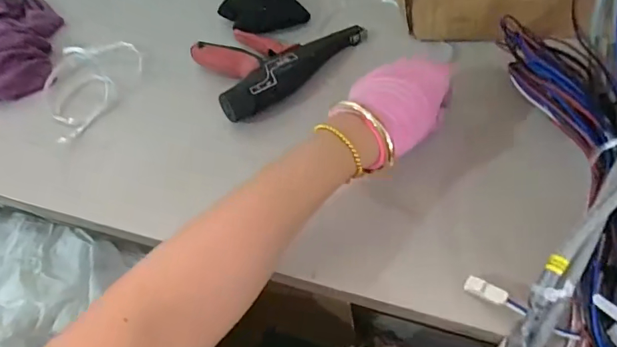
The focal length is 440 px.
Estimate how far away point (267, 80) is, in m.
0.477
